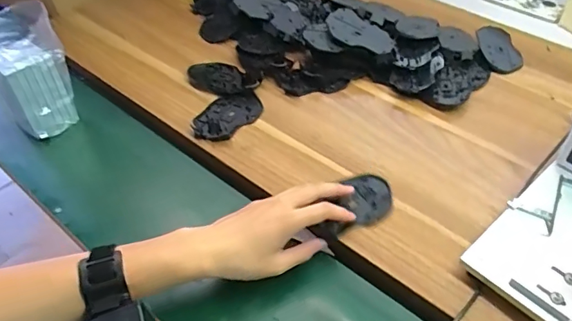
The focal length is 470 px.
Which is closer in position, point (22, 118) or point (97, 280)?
point (97, 280)

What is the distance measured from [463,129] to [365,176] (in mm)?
185

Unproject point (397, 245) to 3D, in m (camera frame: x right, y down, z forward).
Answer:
(0.124, 0.094, 0.506)

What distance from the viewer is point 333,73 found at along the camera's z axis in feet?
2.378

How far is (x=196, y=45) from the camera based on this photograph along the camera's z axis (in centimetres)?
80.8

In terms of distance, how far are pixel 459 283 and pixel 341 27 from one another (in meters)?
0.453

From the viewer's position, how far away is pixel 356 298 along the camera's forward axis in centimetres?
48.3

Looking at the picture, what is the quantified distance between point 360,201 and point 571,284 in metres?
0.234

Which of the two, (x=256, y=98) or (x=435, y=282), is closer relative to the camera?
(x=435, y=282)

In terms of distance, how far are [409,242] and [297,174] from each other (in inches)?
6.63

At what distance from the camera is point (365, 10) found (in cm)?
81.3

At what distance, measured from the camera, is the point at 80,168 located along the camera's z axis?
0.661 m

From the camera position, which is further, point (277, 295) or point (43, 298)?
point (277, 295)

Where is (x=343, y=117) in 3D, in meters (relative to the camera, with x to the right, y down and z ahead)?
(0.083, -0.061, 0.662)

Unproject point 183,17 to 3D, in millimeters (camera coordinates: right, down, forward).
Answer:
(-181, -257, 864)

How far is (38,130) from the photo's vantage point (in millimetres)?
670

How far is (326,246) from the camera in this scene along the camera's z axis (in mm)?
521

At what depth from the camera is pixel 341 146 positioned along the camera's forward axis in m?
0.615

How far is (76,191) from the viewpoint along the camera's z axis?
2.054 ft

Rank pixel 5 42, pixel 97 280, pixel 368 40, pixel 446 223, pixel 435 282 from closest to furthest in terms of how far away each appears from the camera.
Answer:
1. pixel 97 280
2. pixel 435 282
3. pixel 446 223
4. pixel 5 42
5. pixel 368 40

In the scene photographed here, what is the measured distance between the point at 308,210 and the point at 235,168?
154mm

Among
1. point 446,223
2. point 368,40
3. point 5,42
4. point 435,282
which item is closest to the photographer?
point 435,282

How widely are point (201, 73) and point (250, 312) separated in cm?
38.8
